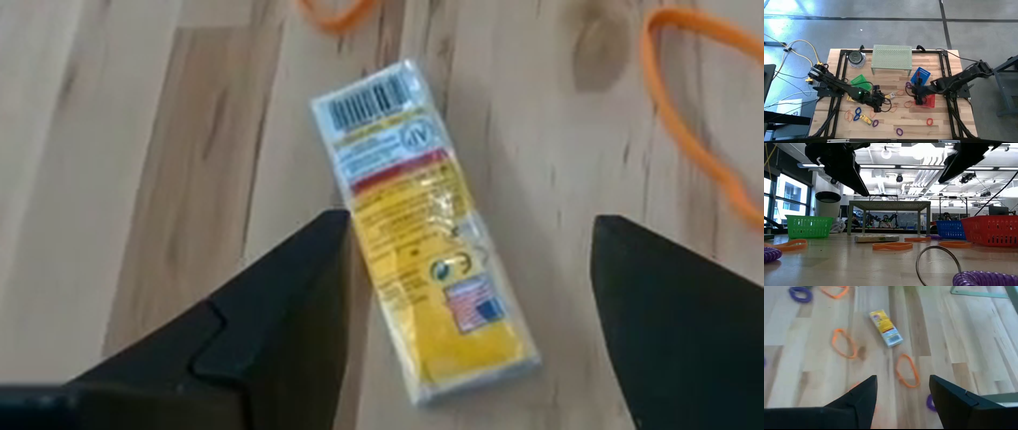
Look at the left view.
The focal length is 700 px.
Along the approach direction, how far must the gripper still advance to reach the yellow packet @ (424, 226)?
8.2 centimetres
How far do I shift left or right to line up with the yellow packet @ (424, 226)?
left 0.5 centimetres
